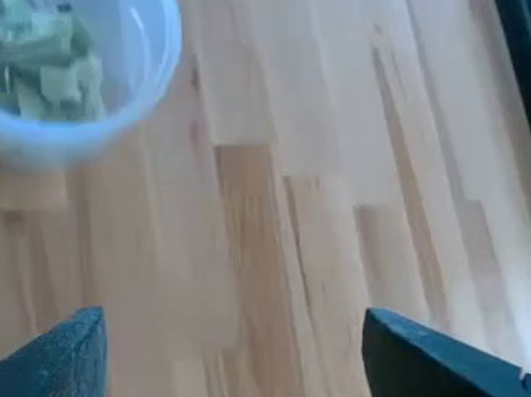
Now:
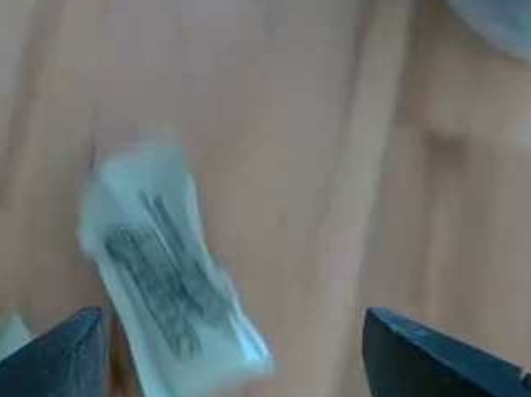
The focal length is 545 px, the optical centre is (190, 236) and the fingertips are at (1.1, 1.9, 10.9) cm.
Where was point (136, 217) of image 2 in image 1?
out of view
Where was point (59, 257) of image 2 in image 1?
out of view
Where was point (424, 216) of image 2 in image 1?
[12, 255]
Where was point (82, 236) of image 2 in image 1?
out of view
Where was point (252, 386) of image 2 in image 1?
out of view
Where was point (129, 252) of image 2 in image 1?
out of view
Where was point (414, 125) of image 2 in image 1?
out of view
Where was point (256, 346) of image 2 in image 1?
out of view
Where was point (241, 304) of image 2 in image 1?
out of view
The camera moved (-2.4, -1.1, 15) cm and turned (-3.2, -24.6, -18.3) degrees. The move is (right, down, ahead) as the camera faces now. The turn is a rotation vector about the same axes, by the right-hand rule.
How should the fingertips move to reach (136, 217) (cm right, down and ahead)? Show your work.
In image 1: out of view, so can't triangulate
Estimated depth ~ 13.0 cm
Right of the camera = (x - centre x) * depth / focal length = (136 - 190) * 13.0 / 545 = -1.3 cm
Down from the camera = (y - centre y) * depth / focal length = (217 - 236) * 13.0 / 545 = -0.5 cm
Offset = (right, down, depth) - fingertips = (-1.3, -0.5, 13.0) - (1.1, 1.9, 10.9) = (-2.4, -2.4, 2.1) cm
Is that point where the fingertips would close? no
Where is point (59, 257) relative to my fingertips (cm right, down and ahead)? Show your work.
In image 1: out of view, so can't triangulate
Estimated depth ~ 13.4 cm
Right of the camera = (x - centre x) * depth / focal length = (59 - 190) * 13.4 / 545 = -3.2 cm
Down from the camera = (y - centre y) * depth / focal length = (257 - 236) * 13.4 / 545 = 0.5 cm
Offset = (right, down, depth) - fingertips = (-3.2, 0.5, 13.4) - (1.1, 1.9, 10.9) = (-4.3, -1.4, 2.5) cm
Is that point where the fingertips would close? no
